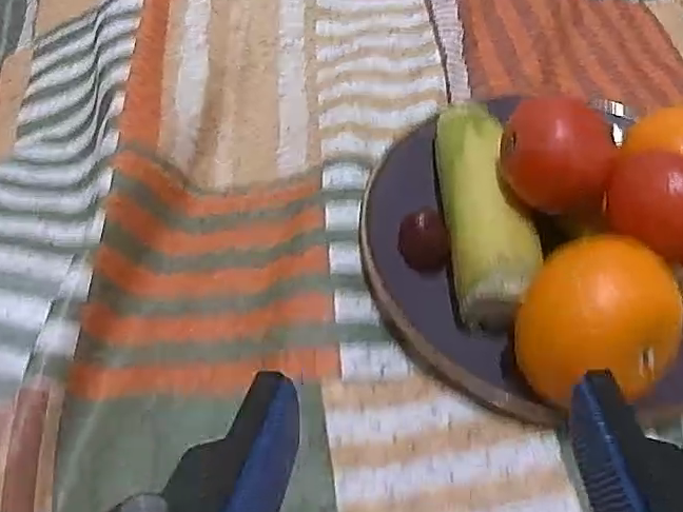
1. In standard pixel coordinates, does the yellow-green banana have a larger x-coordinate than the large orange at (598, 319)?
no
2. If I tell you to grab whichever is farther right in the image, which do you take, the large orange at (598, 319) or the yellow-green banana?
the large orange
